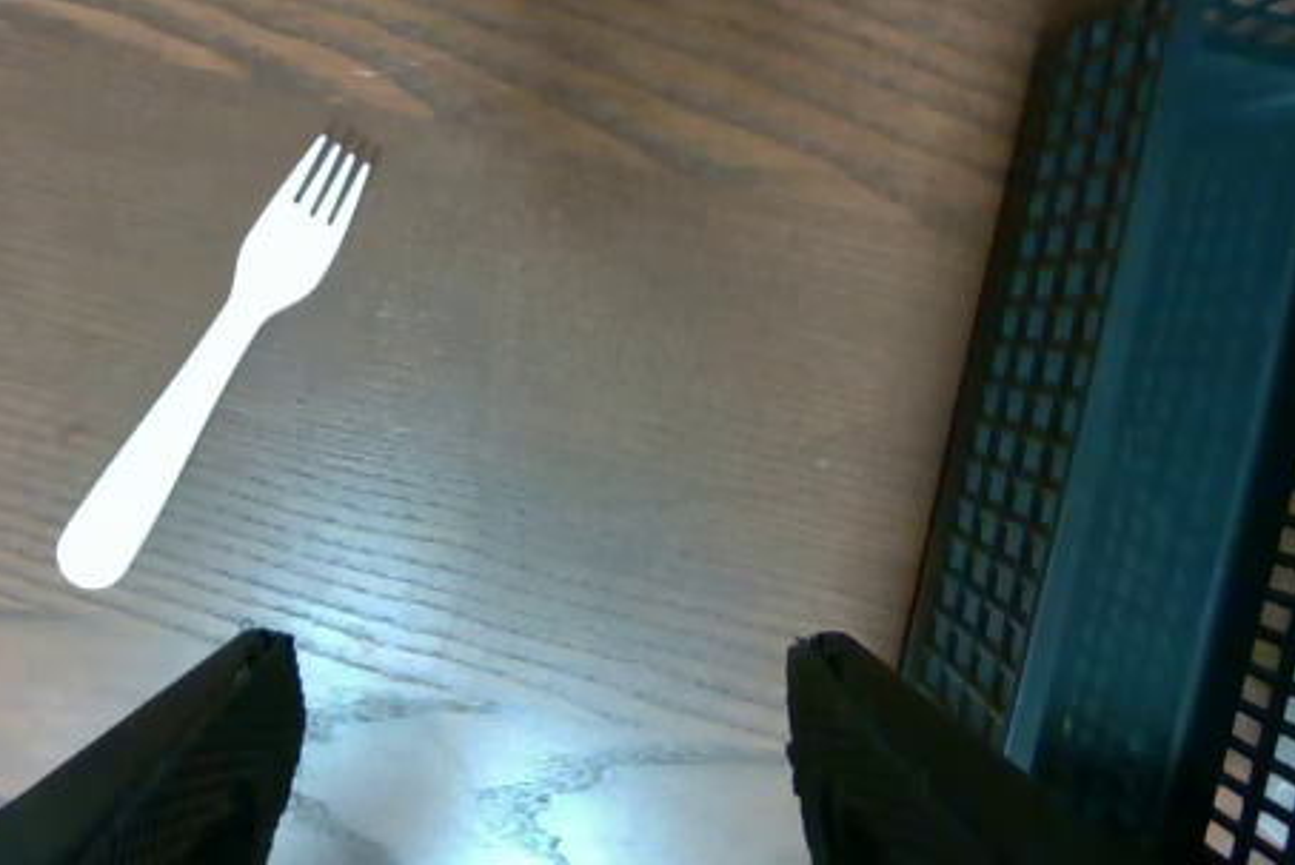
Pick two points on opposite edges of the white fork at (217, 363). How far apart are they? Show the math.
True size ≈ 16.3 cm
Opposite edges: (80, 584), (350, 150)
Size in the image = √((350 - 80)² + (584 - 150)²) = 511 px
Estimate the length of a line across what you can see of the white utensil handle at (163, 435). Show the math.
True size ≈ 10.2 cm
Opposite edges: (75, 584), (238, 312)
Size in the image = √((238 - 75)² + (584 - 312)²) = 317 px
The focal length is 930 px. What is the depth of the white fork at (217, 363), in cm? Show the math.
Depth = focal length × true size / size in the image = 930 × 16.3 / 511 = 29.7 cm
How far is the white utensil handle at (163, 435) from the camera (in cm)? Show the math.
Depth = focal length × true size / size in the image = 930 × 10.2 / 317 = 29.9 cm
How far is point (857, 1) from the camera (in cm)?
29.9
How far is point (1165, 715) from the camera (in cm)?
31.0
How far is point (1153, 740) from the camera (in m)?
0.310
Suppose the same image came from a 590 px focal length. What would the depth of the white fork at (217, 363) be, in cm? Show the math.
Depth = focal length × true size / size in the image = 590 × 16.3 / 511 = 18.8 cm
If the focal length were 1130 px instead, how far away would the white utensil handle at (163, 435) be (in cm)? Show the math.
Depth = focal length × true size / size in the image = 1130 × 10.2 / 317 = 36.4 cm
